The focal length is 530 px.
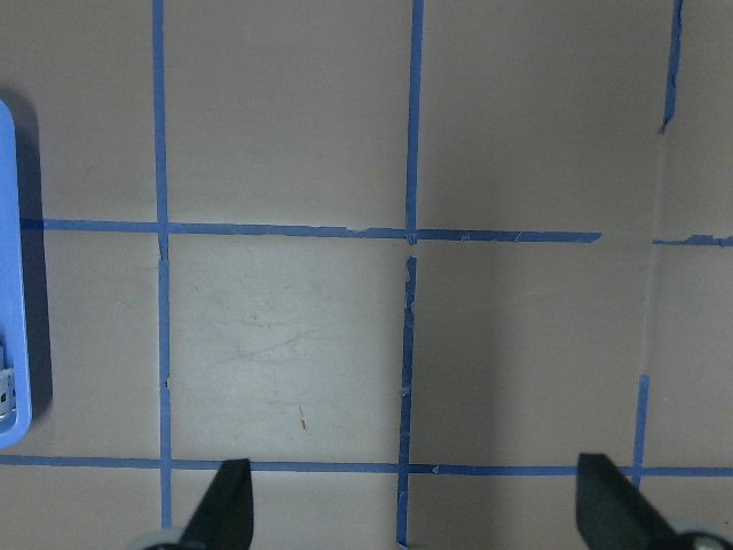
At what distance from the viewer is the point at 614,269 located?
0.522 meters

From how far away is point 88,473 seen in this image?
537 millimetres

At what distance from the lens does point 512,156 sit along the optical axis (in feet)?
1.664

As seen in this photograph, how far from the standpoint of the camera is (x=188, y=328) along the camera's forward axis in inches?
20.52

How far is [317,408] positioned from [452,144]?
0.290 meters

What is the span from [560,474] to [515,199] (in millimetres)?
285

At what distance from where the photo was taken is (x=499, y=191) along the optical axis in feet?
1.676

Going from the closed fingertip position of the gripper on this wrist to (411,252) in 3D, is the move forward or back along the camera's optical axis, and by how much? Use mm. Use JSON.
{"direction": "forward", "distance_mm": 356}

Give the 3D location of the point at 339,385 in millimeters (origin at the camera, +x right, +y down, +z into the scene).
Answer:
(-30, 108, 531)

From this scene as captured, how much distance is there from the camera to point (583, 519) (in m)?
0.142

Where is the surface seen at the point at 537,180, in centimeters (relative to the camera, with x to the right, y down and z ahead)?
(16.1, -9.3, 51.0)

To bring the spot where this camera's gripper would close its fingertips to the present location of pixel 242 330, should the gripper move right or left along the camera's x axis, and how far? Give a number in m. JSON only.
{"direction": "left", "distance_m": 0.138}

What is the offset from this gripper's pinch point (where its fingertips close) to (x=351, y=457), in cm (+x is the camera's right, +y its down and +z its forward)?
(-3.1, 12.6, 37.9)

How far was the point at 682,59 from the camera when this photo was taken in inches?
19.65

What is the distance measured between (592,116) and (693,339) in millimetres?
245

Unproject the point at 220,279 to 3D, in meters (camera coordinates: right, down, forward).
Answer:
(-0.145, 0.002, 0.516)

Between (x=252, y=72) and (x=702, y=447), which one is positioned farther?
(x=702, y=447)

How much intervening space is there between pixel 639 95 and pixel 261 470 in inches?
20.49

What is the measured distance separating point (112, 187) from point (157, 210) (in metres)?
0.047

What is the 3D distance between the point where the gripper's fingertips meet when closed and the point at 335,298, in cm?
36.5

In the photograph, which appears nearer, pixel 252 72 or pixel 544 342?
pixel 252 72

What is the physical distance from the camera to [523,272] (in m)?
0.520

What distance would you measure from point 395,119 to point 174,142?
0.209 m

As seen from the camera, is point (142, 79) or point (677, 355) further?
point (677, 355)

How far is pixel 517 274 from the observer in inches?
20.49
